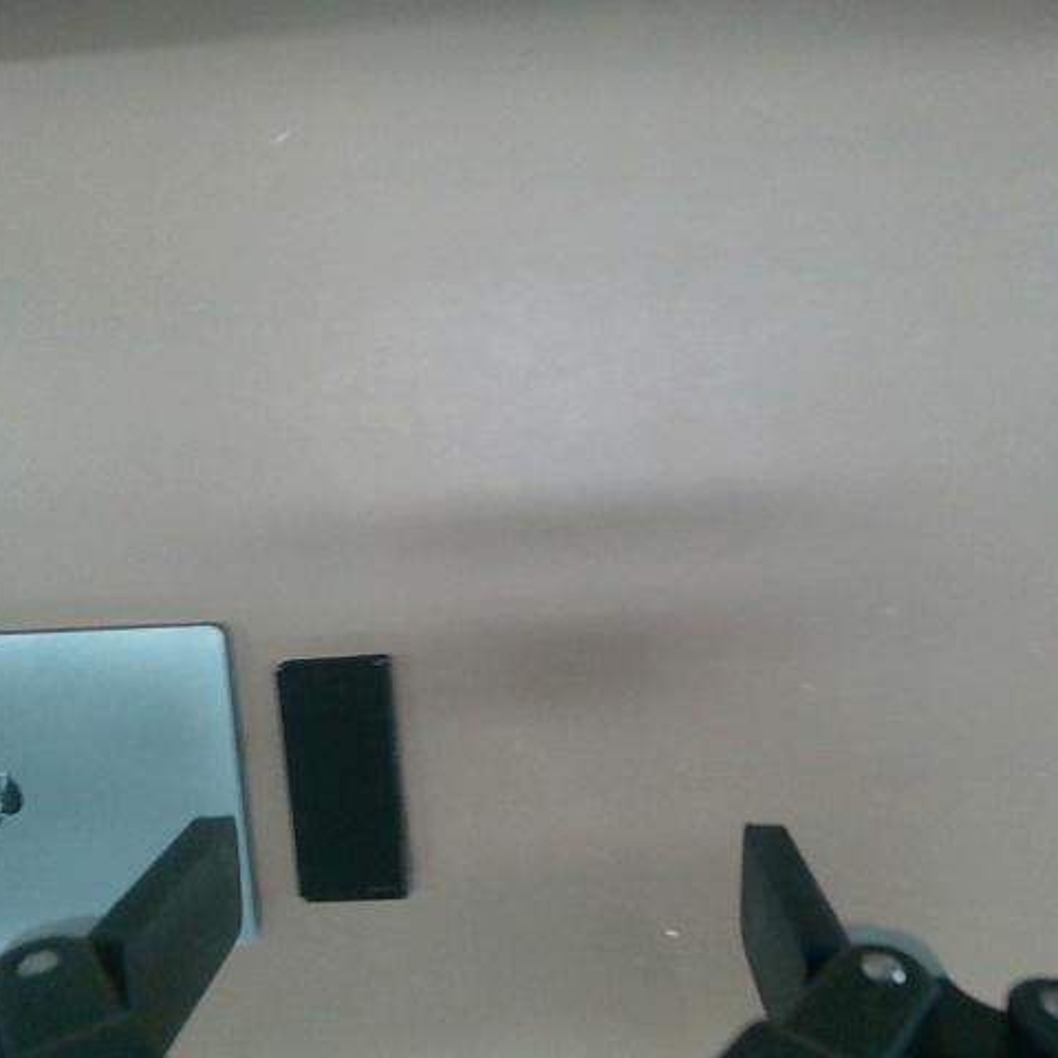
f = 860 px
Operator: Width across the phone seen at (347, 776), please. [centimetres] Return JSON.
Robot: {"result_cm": 7.1}
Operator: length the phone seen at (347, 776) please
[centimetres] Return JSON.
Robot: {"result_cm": 15.9}
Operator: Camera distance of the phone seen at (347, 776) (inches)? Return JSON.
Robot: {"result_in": 21.1}
